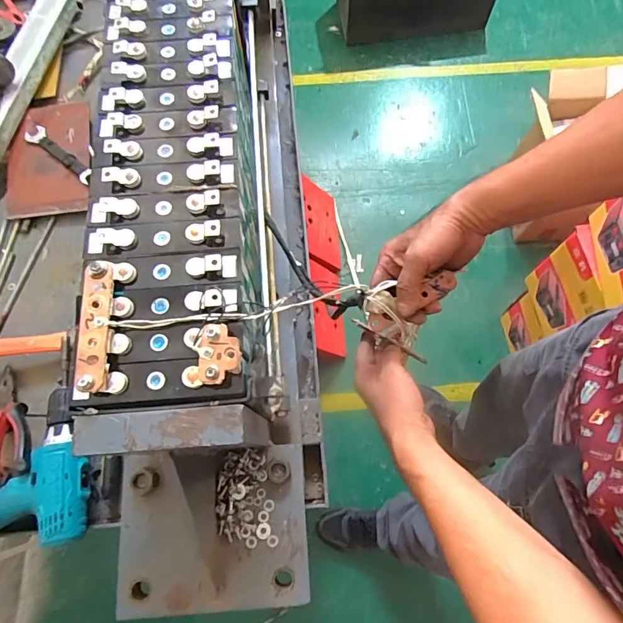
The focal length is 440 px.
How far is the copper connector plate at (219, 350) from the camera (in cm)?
33.2
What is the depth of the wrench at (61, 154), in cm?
73.8
